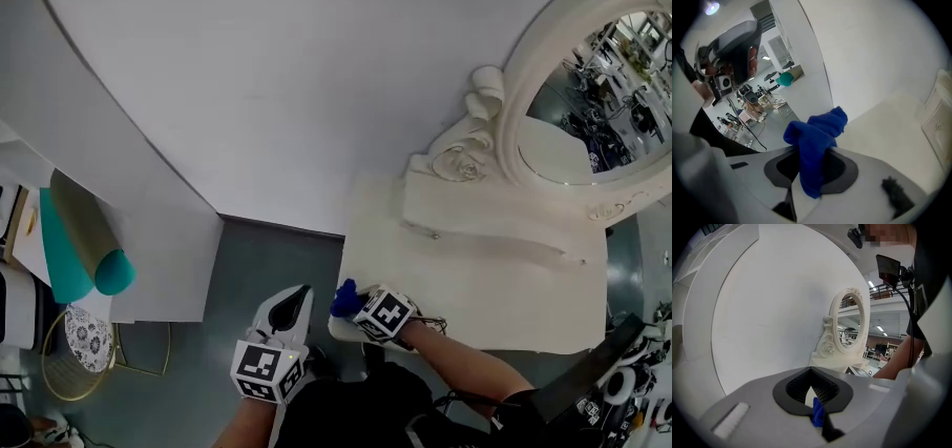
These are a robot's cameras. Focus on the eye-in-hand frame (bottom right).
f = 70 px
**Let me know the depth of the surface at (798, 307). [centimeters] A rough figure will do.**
It's roughly 42 centimeters from the lens.

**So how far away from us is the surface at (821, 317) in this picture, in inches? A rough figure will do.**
I'd say 19 inches.

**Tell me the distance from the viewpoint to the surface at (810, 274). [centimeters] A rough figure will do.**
The camera is 42 centimeters from the surface at (810, 274).

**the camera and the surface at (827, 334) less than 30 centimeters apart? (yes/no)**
No

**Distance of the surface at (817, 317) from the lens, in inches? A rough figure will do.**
Roughly 19 inches.

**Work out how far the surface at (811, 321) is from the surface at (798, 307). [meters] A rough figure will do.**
I'd say 0.13 meters.

